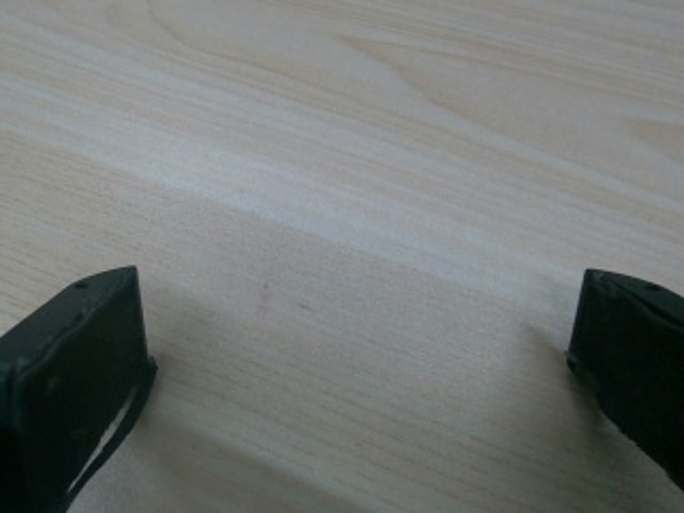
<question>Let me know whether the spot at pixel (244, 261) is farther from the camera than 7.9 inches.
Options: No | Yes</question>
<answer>No</answer>
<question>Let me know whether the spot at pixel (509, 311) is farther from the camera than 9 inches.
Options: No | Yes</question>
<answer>No</answer>
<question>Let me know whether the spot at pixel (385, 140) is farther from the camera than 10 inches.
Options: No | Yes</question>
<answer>No</answer>
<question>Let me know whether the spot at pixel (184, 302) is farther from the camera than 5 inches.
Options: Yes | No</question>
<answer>No</answer>
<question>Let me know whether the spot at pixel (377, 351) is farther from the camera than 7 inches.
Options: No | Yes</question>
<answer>No</answer>
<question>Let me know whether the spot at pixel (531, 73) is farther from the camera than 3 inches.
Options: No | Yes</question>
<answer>Yes</answer>
